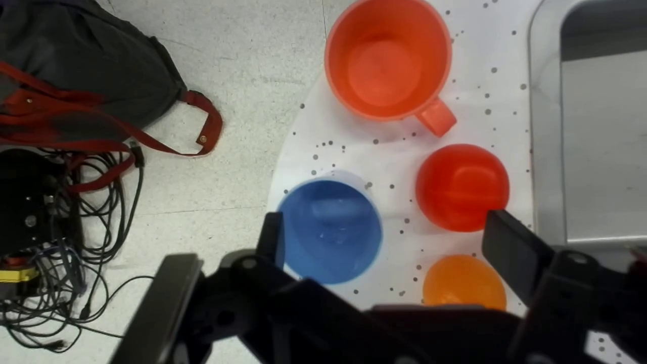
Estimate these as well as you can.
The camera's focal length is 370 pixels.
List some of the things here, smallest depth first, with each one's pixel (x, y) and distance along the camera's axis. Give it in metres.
red plastic bowl: [457, 186], 0.178 m
orange ball: [459, 279], 0.192 m
orange mug: [385, 60], 0.206 m
blue cup: [332, 229], 0.227 m
gray metal tray: [588, 58], 0.246 m
black backpack: [75, 75], 0.551 m

